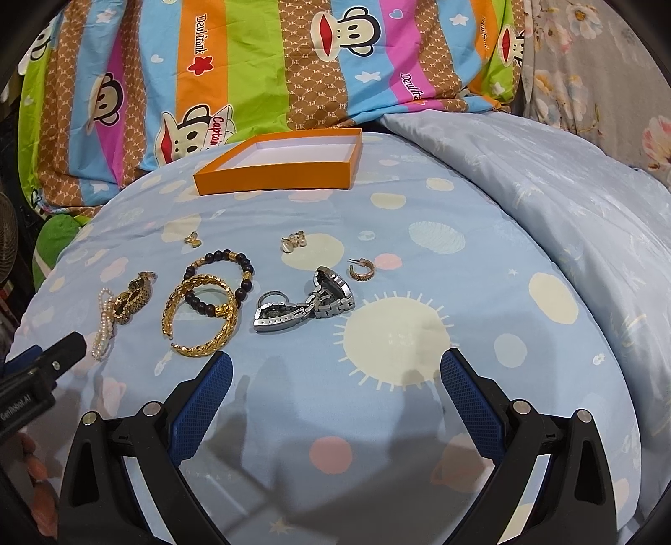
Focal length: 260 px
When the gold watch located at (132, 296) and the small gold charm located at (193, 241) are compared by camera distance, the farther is the small gold charm.
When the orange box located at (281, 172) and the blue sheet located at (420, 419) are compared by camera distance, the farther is the orange box.
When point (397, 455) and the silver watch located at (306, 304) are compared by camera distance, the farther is the silver watch located at (306, 304).
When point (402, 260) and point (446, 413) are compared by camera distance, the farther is point (402, 260).
